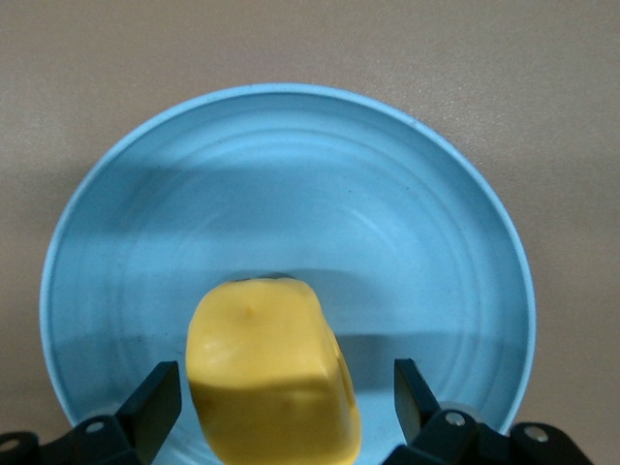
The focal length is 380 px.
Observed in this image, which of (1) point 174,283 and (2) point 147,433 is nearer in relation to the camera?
(2) point 147,433

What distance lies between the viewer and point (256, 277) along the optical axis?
6.41 inches

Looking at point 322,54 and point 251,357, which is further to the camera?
point 322,54

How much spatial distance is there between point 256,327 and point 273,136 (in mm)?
73

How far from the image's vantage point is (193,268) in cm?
16.2

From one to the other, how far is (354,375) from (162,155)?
125 millimetres

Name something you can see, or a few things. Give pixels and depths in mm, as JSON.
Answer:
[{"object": "small smooth yellow-orange potato", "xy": [272, 372], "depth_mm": 126}]

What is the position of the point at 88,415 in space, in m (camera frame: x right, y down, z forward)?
(-0.098, 0.079, 0.162)

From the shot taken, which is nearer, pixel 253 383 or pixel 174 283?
pixel 253 383

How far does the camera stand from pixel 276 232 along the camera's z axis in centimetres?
16.0

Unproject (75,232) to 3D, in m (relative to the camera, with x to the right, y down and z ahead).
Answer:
(-0.095, -0.001, 0.150)

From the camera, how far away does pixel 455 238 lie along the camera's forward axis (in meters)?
0.150

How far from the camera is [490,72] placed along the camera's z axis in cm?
14.9

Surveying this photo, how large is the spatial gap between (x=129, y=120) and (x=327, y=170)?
0.284 ft

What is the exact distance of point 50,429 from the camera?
18.5cm

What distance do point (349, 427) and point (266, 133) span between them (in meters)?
0.115

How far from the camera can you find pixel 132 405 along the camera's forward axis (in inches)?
4.63

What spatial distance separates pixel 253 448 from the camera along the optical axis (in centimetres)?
13.0
